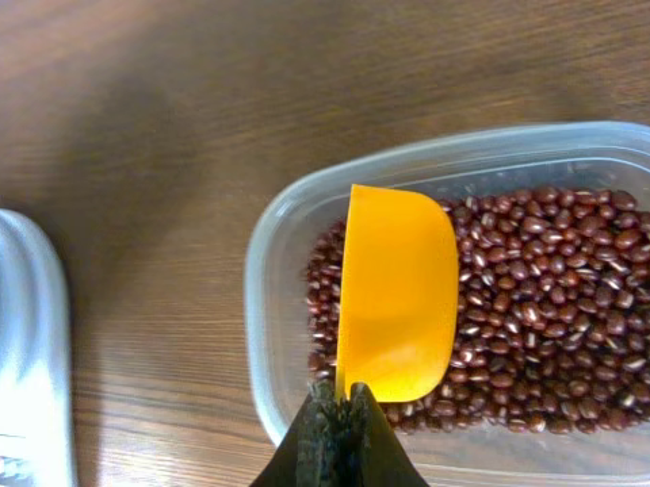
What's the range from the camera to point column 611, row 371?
5.9 in
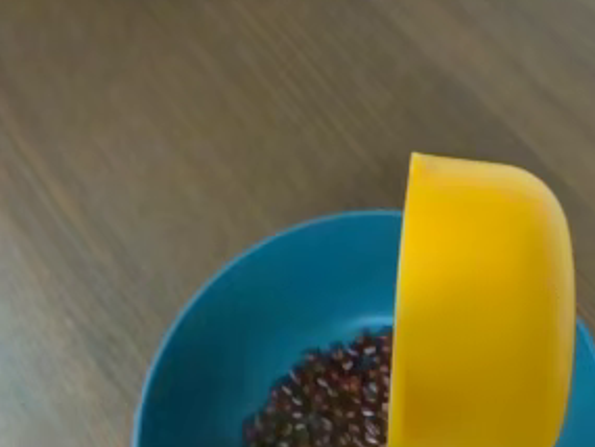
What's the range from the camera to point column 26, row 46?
19.8 in
